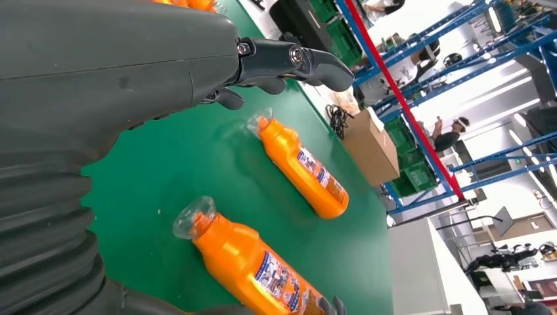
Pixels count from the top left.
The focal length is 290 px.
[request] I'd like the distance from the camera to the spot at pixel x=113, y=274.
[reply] 10.4 in or so.
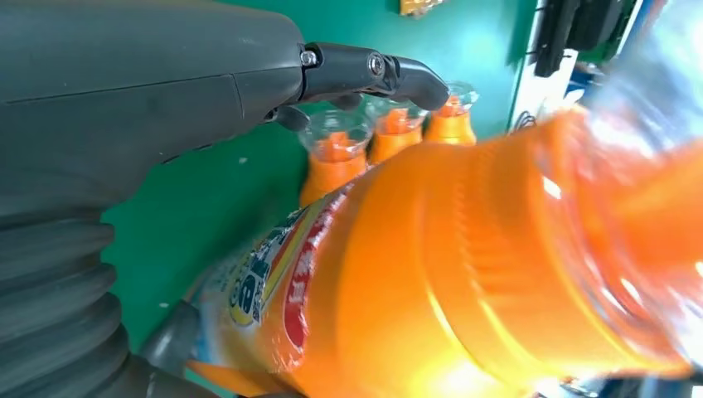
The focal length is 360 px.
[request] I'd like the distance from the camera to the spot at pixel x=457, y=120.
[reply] 16.0 in or so.
